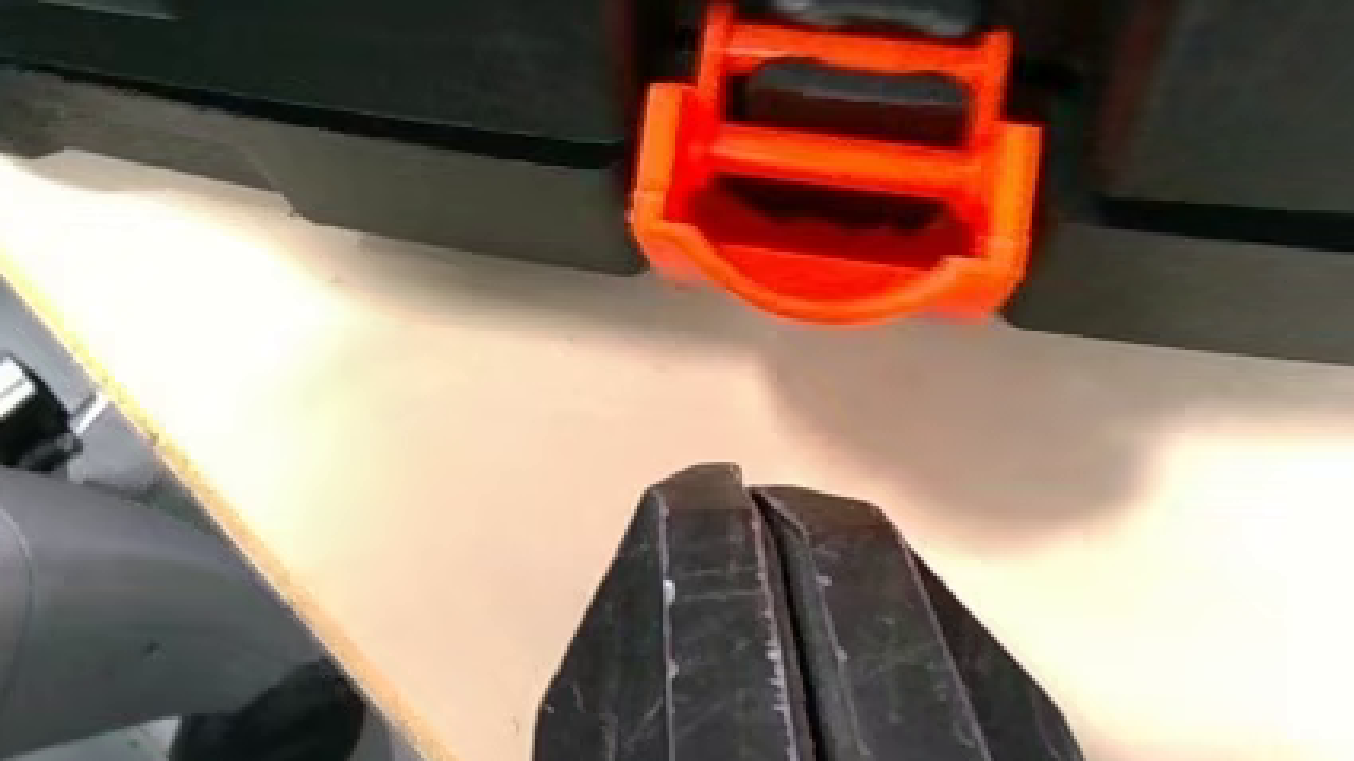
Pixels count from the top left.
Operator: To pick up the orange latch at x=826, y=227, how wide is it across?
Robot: 2.7 centimetres.
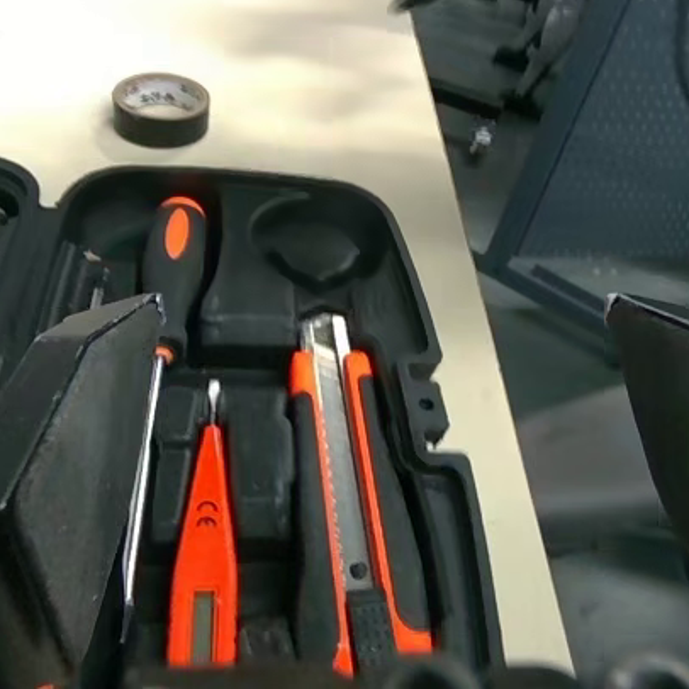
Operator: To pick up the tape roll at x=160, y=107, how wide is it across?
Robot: 4.8 centimetres.
